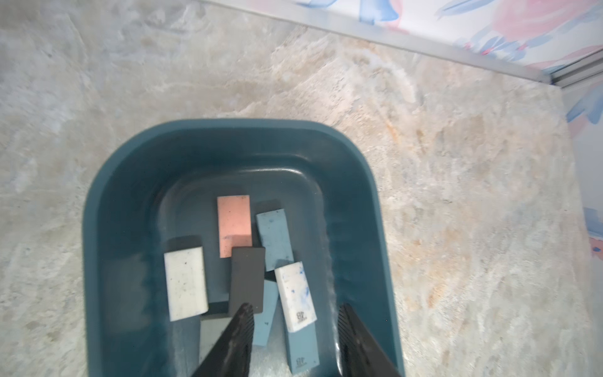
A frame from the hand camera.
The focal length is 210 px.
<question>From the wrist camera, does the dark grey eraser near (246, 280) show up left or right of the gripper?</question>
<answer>Pretty sure it's left.</answer>
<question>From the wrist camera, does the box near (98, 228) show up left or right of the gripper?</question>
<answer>Pretty sure it's left.</answer>
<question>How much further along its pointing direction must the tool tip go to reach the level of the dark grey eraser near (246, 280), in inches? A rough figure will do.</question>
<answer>It's 2in.</answer>
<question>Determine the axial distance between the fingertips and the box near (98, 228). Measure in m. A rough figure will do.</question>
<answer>0.02m.</answer>
